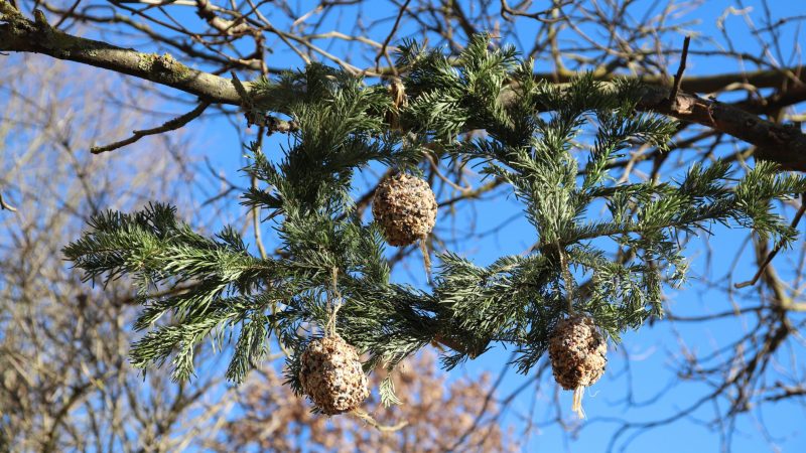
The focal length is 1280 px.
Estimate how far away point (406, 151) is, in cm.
124.4
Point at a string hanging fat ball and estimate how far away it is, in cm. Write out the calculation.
Position in the image: (577, 355)
Opposite edges: (576, 315), (580, 416)
Apparent size = √((580 - 576)² + (416 - 315)²) = 101 px
Physical size ≈ 8.9 cm
Depth = focal length · physical size / apparent size = 1280 · 8.9 / 101 = 112.8 cm
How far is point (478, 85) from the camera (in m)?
1.315
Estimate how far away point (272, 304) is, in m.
1.180
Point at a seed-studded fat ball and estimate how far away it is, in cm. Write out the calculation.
Position in the image: (332, 375)
Opposite edges: (317, 338), (349, 411)
Apparent size = √((349 - 317)² + (411 - 338)²) = 80 px
Physical size ≈ 6.9 cm
Depth = focal length · physical size / apparent size = 1280 · 6.9 / 80 = 110.4 cm
